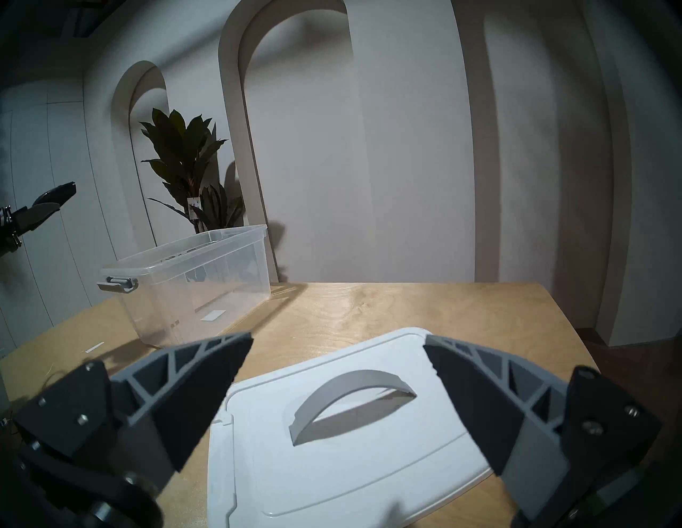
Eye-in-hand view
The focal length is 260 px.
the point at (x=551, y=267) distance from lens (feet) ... 4.2
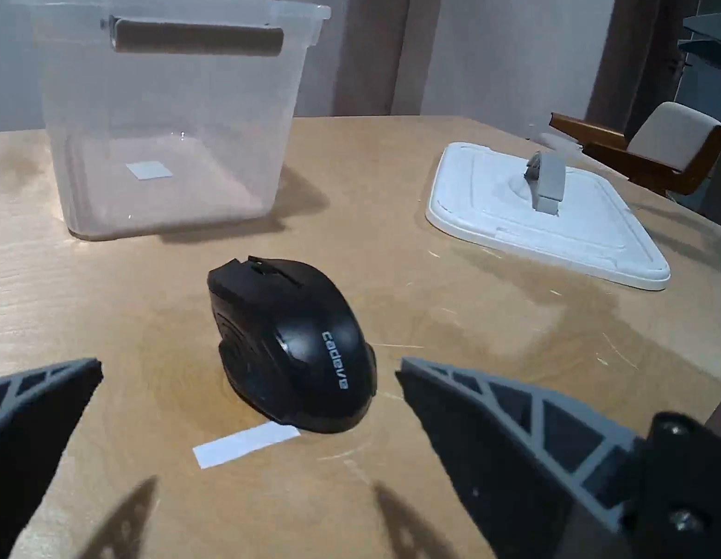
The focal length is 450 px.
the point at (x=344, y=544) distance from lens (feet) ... 0.5
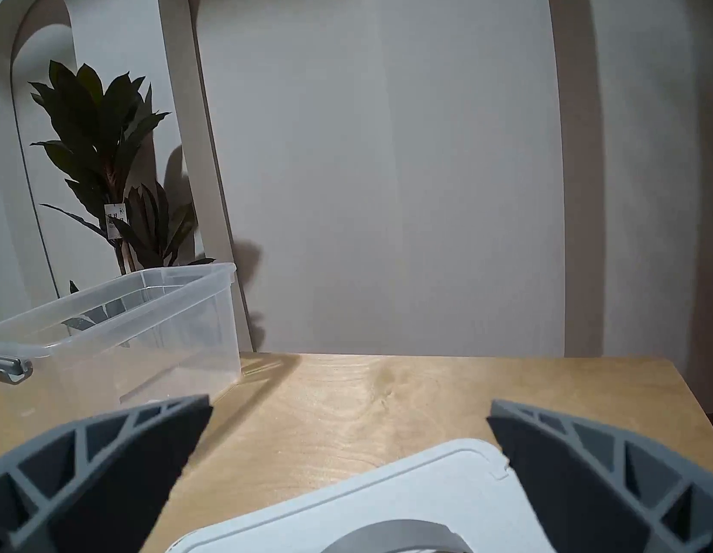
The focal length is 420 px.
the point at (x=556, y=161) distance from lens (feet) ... 3.9
